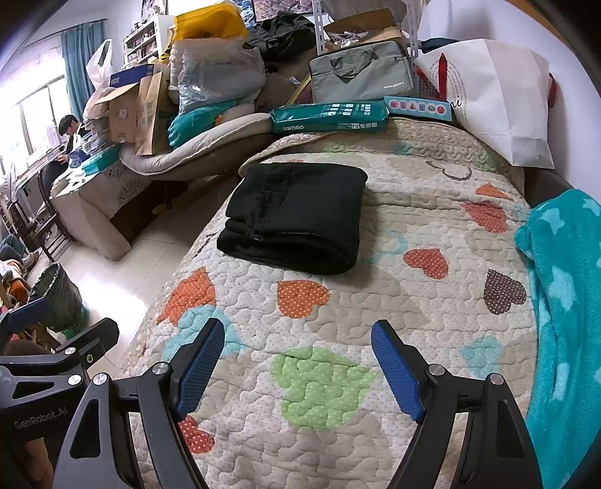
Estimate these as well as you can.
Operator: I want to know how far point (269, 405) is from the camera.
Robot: 6.9 inches.
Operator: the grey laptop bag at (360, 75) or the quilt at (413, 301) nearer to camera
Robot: The quilt is closer.
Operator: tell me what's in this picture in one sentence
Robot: it's a cluttered room where a folded black cloth item lies on a heart-patterned quilt, with bags and boxes piled up behind it and open gripper jaws in front.
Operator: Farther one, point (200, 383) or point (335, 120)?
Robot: Point (335, 120) is more distant.
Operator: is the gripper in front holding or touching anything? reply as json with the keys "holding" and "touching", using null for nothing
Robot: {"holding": null, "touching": null}
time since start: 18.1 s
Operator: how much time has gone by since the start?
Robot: 18.1 seconds have gone by since the start.
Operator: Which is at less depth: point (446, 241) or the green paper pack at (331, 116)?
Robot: The nearer one is point (446, 241).
